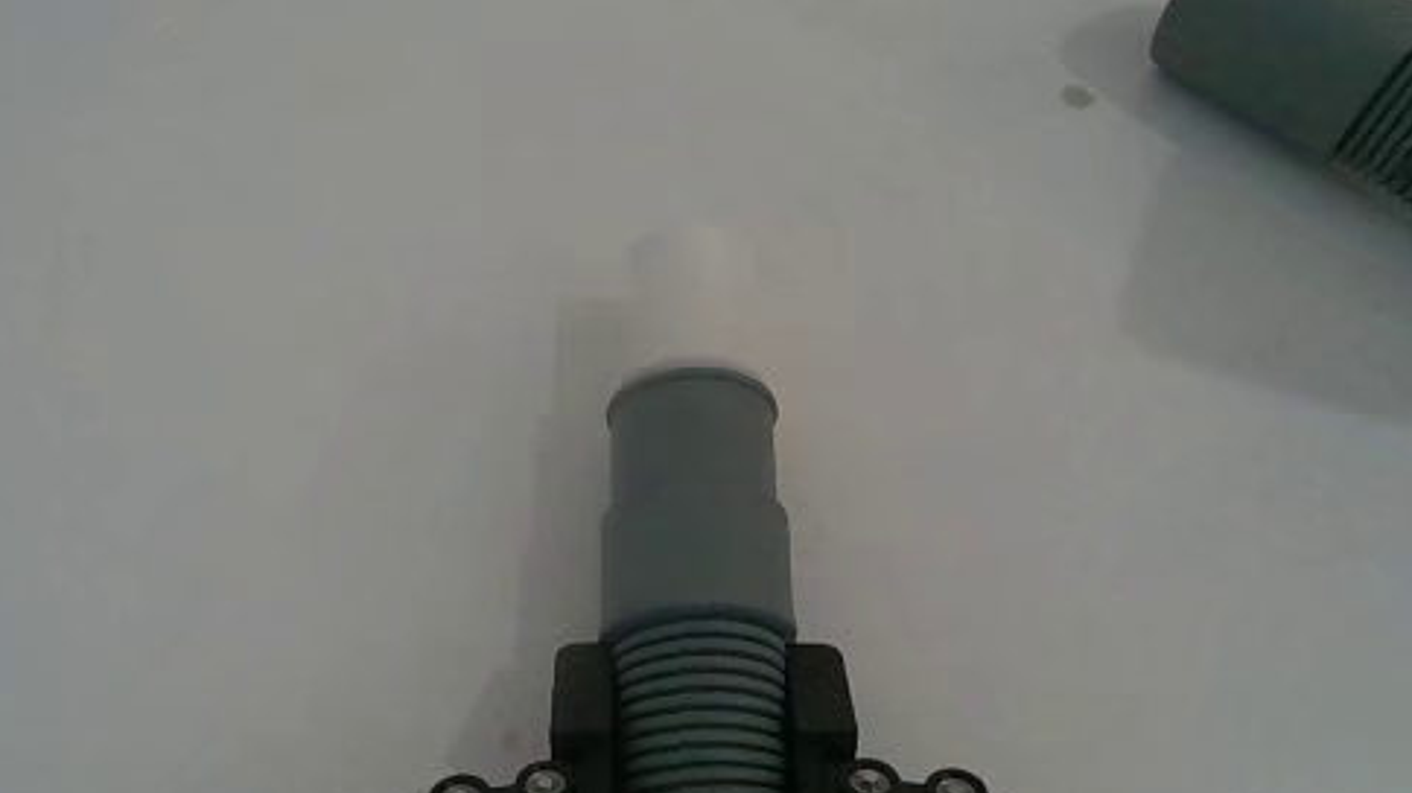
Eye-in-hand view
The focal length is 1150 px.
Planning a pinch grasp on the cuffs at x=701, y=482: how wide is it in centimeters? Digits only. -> 2.2
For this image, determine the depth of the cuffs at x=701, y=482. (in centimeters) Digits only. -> 15.0
